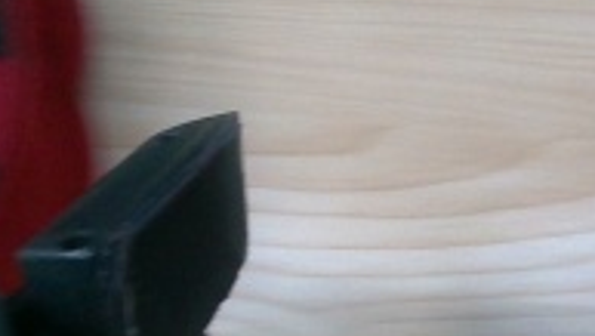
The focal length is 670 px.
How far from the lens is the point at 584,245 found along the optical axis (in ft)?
0.61

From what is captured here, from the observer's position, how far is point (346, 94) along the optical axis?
0.761 ft

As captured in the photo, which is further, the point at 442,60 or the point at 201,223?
the point at 442,60

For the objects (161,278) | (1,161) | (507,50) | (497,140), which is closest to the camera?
(161,278)

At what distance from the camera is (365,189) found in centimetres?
20.7

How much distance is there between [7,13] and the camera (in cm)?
19.8

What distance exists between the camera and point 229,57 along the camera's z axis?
0.25 m

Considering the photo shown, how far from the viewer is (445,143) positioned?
21.4cm

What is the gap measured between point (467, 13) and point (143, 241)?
207mm

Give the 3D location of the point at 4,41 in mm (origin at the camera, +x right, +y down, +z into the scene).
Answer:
(-76, -34, 197)

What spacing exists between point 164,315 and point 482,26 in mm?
200

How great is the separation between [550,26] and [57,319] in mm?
220

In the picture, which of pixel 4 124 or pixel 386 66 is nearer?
pixel 4 124

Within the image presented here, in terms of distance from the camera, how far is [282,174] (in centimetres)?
21.4

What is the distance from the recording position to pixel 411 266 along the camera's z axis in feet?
0.62

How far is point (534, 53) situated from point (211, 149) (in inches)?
7.05

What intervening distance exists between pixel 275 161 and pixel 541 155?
0.09 meters

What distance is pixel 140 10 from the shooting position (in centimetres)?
26.9

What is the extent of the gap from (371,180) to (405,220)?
0.059ft

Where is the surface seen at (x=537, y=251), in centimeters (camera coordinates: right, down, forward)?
(6.9, 2.4, 18.7)

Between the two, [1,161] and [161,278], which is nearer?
[161,278]

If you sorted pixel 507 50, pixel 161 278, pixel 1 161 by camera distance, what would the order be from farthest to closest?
pixel 507 50, pixel 1 161, pixel 161 278

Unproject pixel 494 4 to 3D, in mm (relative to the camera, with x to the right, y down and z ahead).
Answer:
(77, -65, 253)
